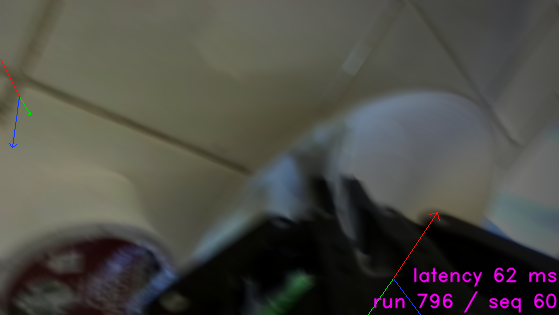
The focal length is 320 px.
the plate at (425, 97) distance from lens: 17.0 centimetres
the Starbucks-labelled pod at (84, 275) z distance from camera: 9.5 centimetres
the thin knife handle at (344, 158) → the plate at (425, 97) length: 5.3 centimetres
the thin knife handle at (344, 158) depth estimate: 17.4 centimetres
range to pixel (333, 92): 16.2 centimetres
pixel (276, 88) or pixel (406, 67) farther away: pixel (406, 67)
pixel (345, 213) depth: 16.6 centimetres
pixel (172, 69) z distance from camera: 12.4 centimetres
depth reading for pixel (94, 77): 11.4 centimetres
